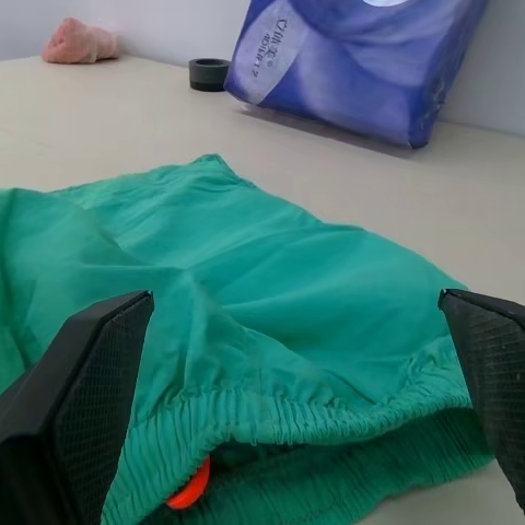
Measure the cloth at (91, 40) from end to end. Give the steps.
True size ≈ 10.8 cm
Edges: (50, 40), (116, 40)
Size in the image = 116 - 50 = 66 px
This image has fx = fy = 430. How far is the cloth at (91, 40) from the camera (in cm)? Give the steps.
Depth = focal length · true size / size in the image = 430 · 10.8 / 66 = 70.4 cm
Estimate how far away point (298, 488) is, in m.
0.149
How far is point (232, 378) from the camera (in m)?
0.148
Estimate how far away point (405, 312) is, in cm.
20.7
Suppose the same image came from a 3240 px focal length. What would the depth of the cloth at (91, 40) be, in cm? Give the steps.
Depth = focal length · true size / size in the image = 3240 · 10.8 / 66 = 530.2 cm
